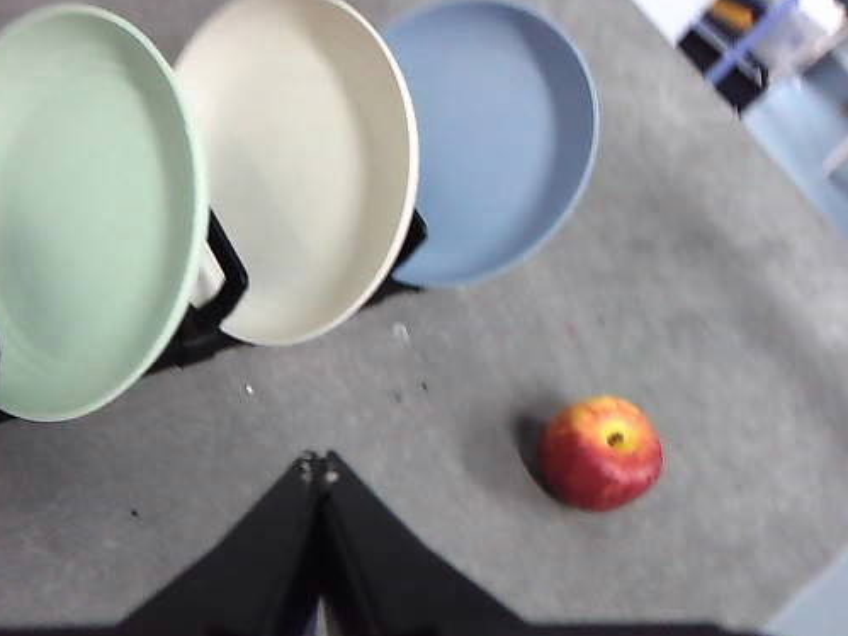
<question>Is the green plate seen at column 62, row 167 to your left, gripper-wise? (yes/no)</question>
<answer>Yes.</answer>
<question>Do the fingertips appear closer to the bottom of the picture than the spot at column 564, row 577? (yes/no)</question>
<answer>No.</answer>
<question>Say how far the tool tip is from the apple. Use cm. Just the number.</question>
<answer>39.9</answer>
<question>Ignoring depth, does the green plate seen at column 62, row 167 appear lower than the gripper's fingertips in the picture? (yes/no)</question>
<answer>No.</answer>
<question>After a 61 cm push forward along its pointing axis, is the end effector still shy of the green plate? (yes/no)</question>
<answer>No.</answer>
